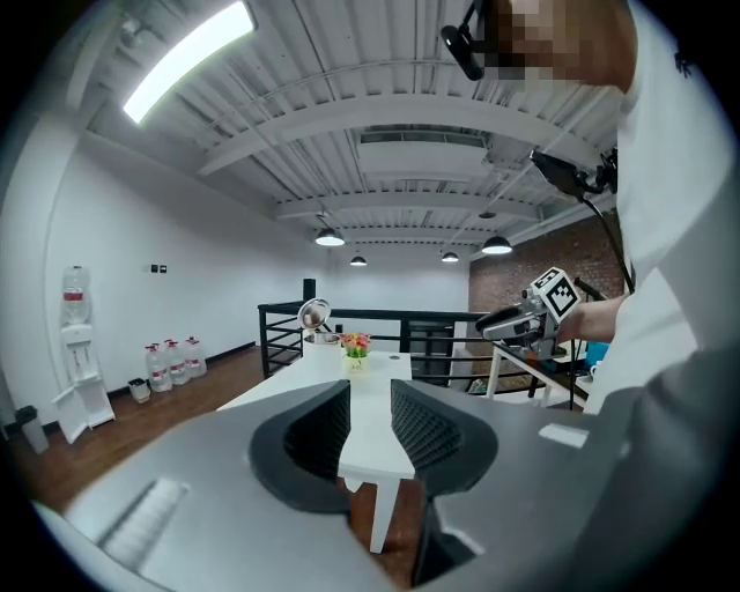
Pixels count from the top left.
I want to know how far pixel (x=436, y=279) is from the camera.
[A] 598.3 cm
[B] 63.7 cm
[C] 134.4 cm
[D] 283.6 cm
[A] 598.3 cm
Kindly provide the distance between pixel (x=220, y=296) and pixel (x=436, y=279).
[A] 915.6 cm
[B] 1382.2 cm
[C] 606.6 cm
[C] 606.6 cm
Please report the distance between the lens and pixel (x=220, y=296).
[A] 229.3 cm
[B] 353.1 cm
[A] 229.3 cm
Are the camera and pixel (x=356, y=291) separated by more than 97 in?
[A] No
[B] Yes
[B] Yes
